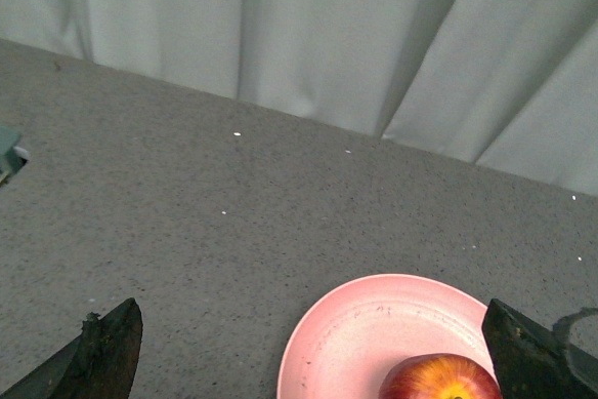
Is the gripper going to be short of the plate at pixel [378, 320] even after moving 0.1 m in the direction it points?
yes
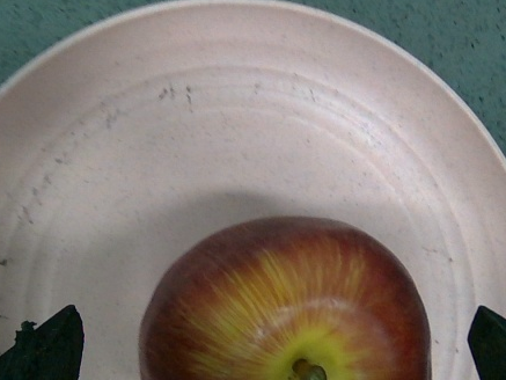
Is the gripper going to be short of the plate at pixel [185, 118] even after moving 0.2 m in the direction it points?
no
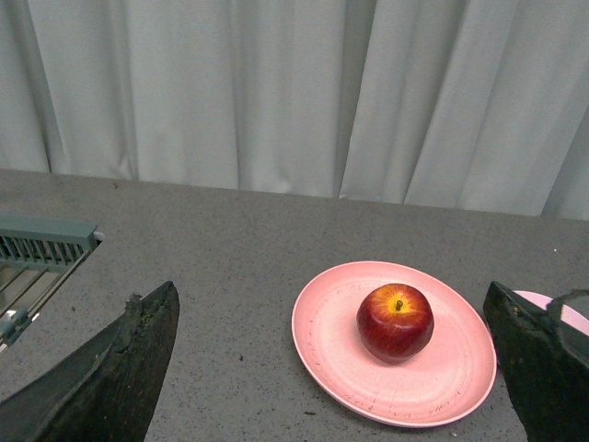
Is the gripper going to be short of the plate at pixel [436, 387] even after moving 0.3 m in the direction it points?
no
